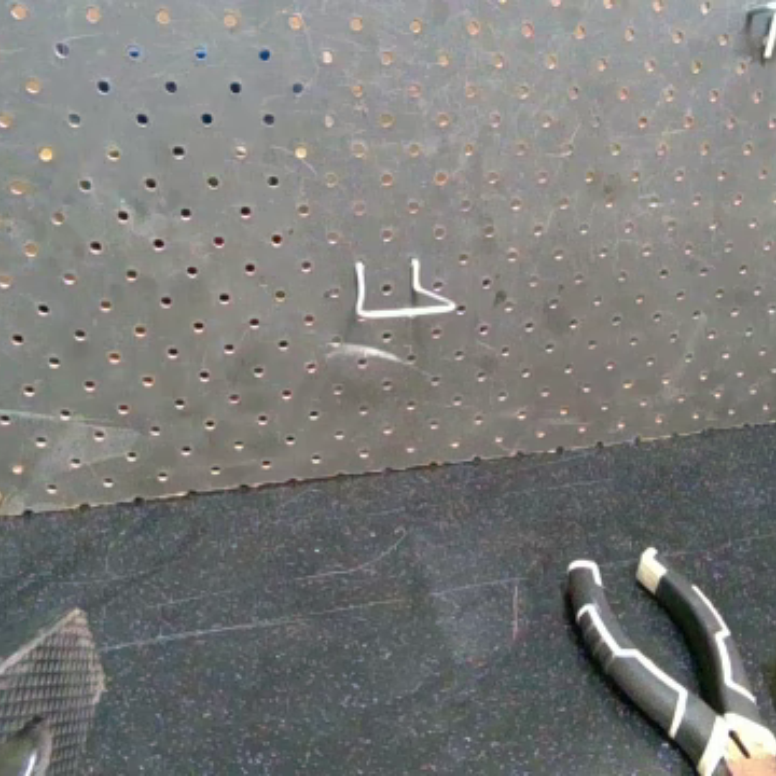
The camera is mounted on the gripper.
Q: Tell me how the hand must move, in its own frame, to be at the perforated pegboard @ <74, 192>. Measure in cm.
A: 15.9 cm to the left, then 1.8 cm up, then 21.8 cm forward.
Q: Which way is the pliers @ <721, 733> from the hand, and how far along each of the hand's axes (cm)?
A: 9.9 cm to the right, then 13.9 cm down, then 9.7 cm forward.
